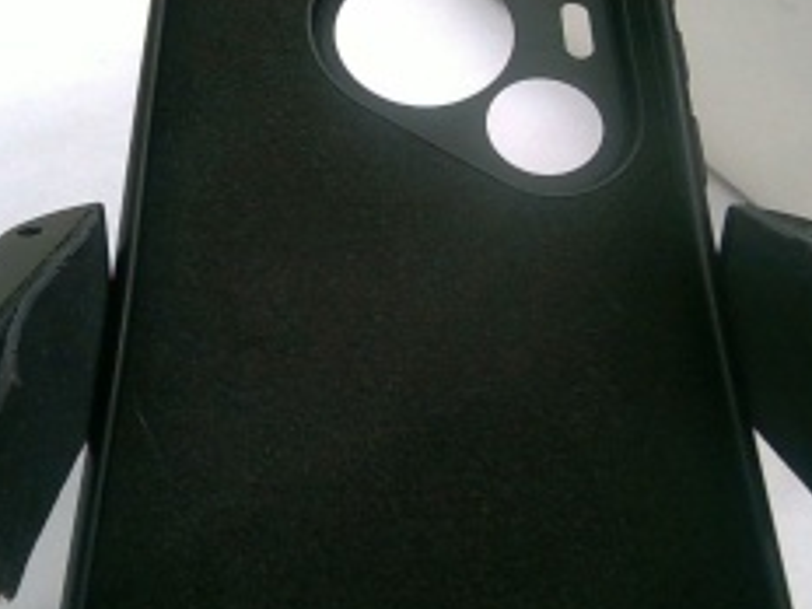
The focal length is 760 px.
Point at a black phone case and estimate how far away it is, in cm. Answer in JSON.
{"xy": [428, 467], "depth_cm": 8.2}
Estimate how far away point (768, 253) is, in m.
0.082
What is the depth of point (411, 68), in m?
0.284
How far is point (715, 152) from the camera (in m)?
0.291
